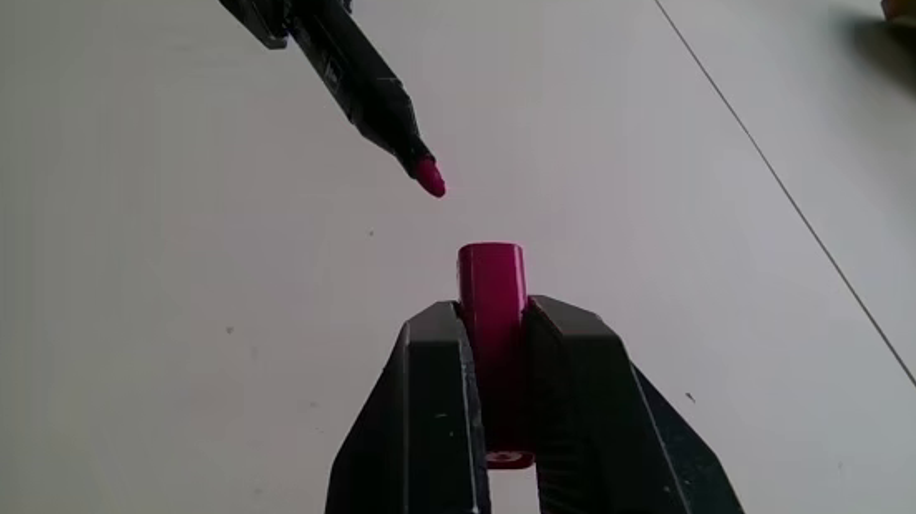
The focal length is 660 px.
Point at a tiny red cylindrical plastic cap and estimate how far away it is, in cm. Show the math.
Location: (492, 294)
Edges: (490, 242), (504, 468)
Apparent size = sqrt((504 - 490)**2 + (468 - 242)**2) = 226 px
True size ~ 3.4 cm
Distance = focal length * true size / apparent size = 660 * 3.4 / 226 = 9.9 cm
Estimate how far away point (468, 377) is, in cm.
7.3
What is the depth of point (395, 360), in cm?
7.8
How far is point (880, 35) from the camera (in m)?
0.398
